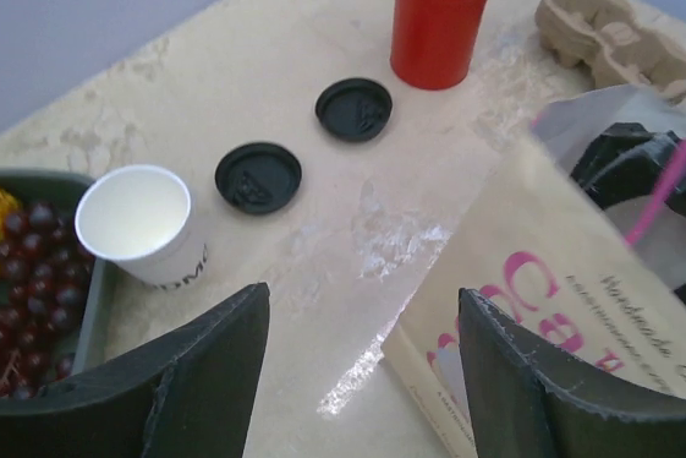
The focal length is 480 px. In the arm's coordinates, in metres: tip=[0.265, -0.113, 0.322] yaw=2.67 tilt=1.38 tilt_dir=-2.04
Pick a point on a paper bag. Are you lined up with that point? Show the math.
Paper bag: at (576, 289)
Going straight down, the gripper lands at: (372, 430)
Offset right in the picture ≈ 0.083 m
Offset up in the picture ≈ 0.018 m
Picture right, in the arm's axes = (cos(yaw), sin(yaw)) = (cos(2.67), sin(2.67)) = (-0.891, 0.454)
Picture up, in the arm's axes = (-sin(yaw), cos(yaw)) = (-0.454, -0.891)
Move = offset right × picture right + offset up × picture up = 0.083 × (-0.891, 0.454) + 0.018 × (-0.454, -0.891) = (-0.082, 0.022) m
New position = tip + move = (0.265, -0.113) + (-0.082, 0.022) = (0.183, -0.091) m
Distance to move = √((-0.082)² + 0.022²) = 0.085 m
Lined up (within 0.02 m)? 0.085 ≥ 0.02, so no
